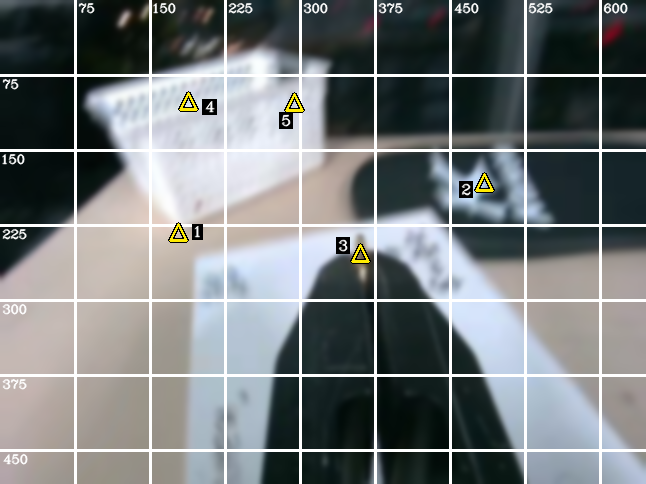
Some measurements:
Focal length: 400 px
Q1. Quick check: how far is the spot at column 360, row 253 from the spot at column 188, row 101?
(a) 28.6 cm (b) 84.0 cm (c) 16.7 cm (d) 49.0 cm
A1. (d) 49.0 cm

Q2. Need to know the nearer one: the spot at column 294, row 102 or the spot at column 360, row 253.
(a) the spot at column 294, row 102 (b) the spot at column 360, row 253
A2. (b) the spot at column 360, row 253

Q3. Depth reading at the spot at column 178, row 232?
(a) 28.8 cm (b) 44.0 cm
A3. (b) 44.0 cm

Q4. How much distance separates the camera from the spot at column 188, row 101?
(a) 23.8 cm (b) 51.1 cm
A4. (b) 51.1 cm

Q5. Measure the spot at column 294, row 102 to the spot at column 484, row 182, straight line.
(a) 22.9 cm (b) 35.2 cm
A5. (a) 22.9 cm

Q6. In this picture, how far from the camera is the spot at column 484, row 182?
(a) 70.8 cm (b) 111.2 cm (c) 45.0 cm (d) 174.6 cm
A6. (c) 45.0 cm

